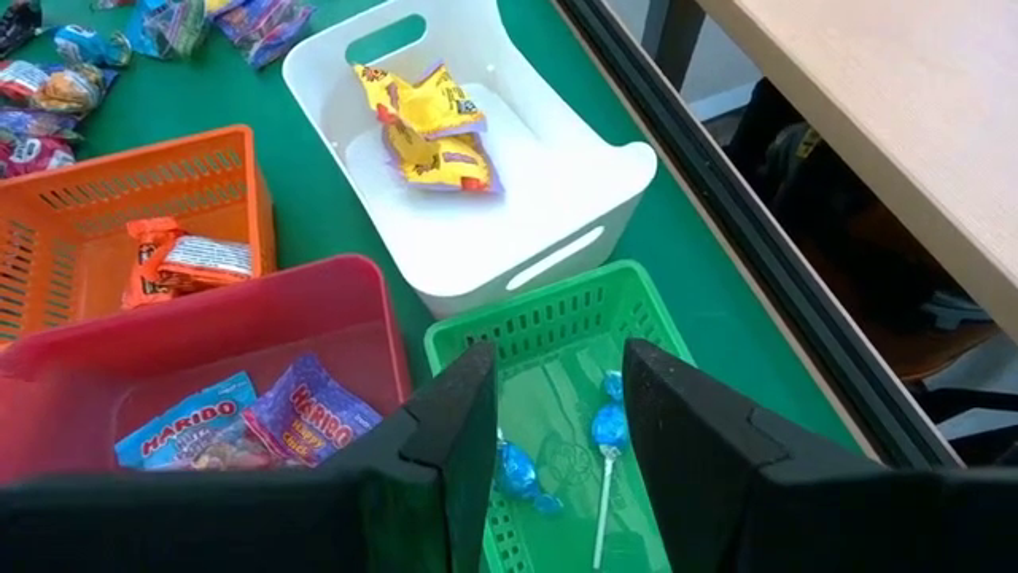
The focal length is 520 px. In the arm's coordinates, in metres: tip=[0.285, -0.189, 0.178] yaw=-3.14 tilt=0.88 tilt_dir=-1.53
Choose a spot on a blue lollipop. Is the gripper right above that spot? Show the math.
Blue lollipop: pixel (610, 428)
Spot straight below the gripper: (543, 491)
Offset right in the picture ≈ 0.034 m
Offset up in the picture ≈ 0.028 m
Picture right, in the arm's axes = (cos(yaw), sin(yaw)) = (cos(-3.14), sin(-3.14)) = (-1.000, -0.002)
Picture up, in the arm's axes = (-sin(yaw), cos(yaw)) = (0.002, -1.000)
Move = offset right × picture right + offset up × picture up = 0.034 × (-1.000, -0.002) + 0.028 × (0.002, -1.000) = (-0.034, -0.028) m
Target = tip + move = (0.285, -0.189) + (-0.034, -0.028) = (0.251, -0.217) m
Distance to move = √((-0.034)² + (-0.028)²) = 0.044 m
Lined up (within 0.02 m)? 0.044 ≥ 0.02, so no
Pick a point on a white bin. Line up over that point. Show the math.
White bin: pixel (482, 247)
Spot straight below the gripper: (543, 491)
Offset right in the picture ≈ -0.035 m
Offset up in the picture ≈ 0.144 m
Picture right, in the arm's axes = (cos(yaw), sin(yaw)) = (cos(-3.14), sin(-3.14)) = (-1.000, -0.002)
Picture up, in the arm's axes = (-sin(yaw), cos(yaw)) = (0.002, -1.000)
Move = offset right × picture right + offset up × picture up = -0.035 × (-1.000, -0.002) + 0.144 × (0.002, -1.000) = (0.035, -0.144) m
Target = tip + move = (0.285, -0.189) + (0.035, -0.144) = (0.320, -0.333) m
Distance to move = √(0.035² + (-0.144)²) = 0.148 m
Already lined up (within 0.02 m)? 0.148 ≥ 0.02, so no
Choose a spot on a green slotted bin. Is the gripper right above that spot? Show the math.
Green slotted bin: pixel (560, 328)
Spot straight below the gripper: (543, 491)
Offset right in the picture ≈ 0.011 m
Offset up in the picture ≈ 0.080 m
Picture right, in the arm's axes = (cos(yaw), sin(yaw)) = (cos(-3.14), sin(-3.14)) = (-1.000, -0.002)
Picture up, in the arm's axes = (-sin(yaw), cos(yaw)) = (0.002, -1.000)
Move = offset right × picture right + offset up × picture up = 0.011 × (-1.000, -0.002) + 0.080 × (0.002, -1.000) = (-0.011, -0.080) m
Target = tip + move = (0.285, -0.189) + (-0.011, -0.080) = (0.274, -0.269) m
Distance to move = √((-0.011)² + (-0.080)²) = 0.081 m
Lined up (within 0.02 m)? 0.081 ≥ 0.02, so no
